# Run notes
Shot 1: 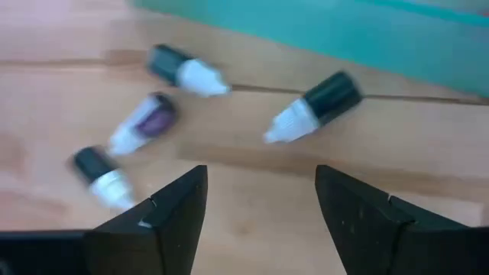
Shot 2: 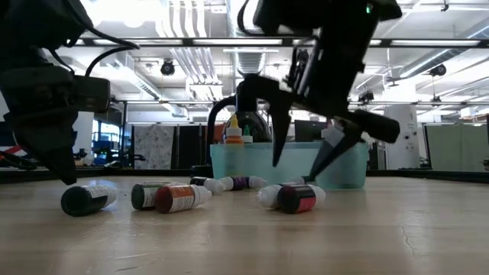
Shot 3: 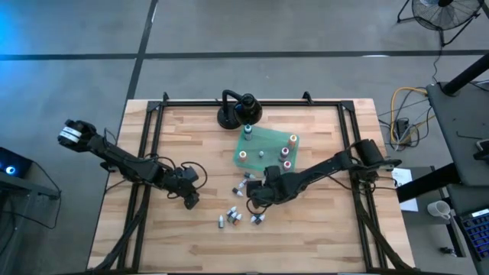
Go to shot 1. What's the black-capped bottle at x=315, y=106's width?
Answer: 0.017m
